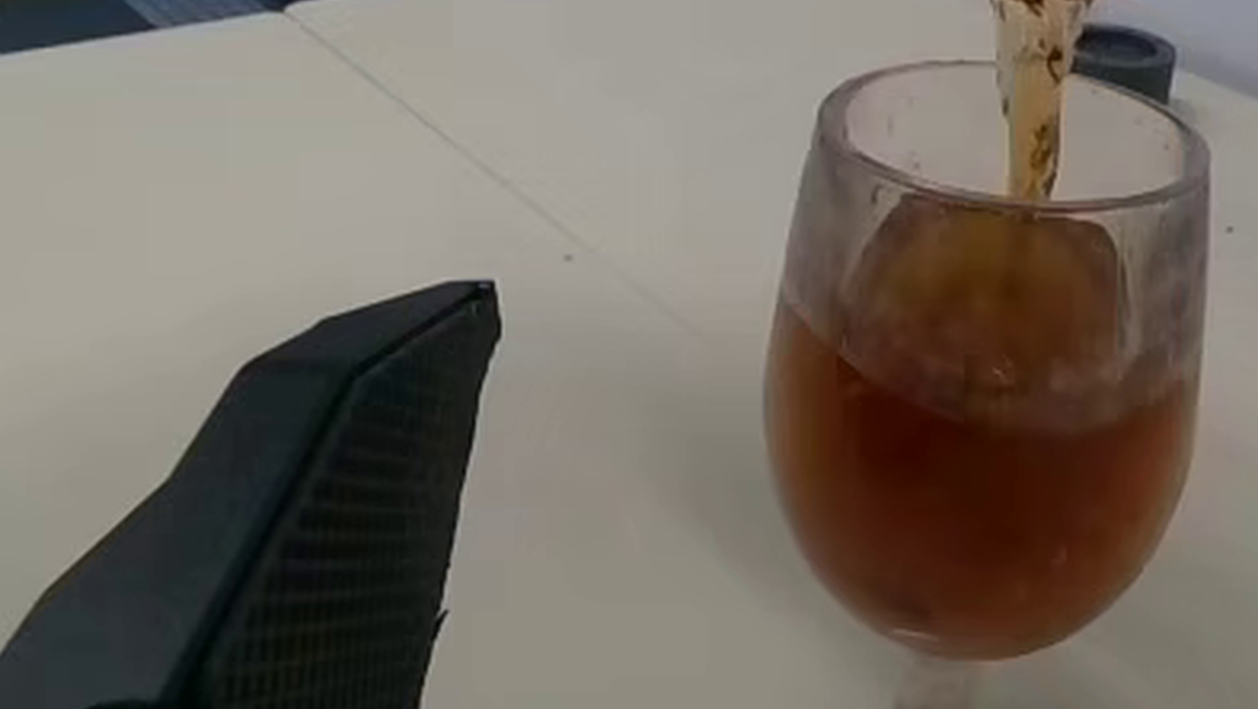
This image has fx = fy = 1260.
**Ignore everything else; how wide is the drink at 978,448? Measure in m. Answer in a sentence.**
That'd be about 0.064 meters.

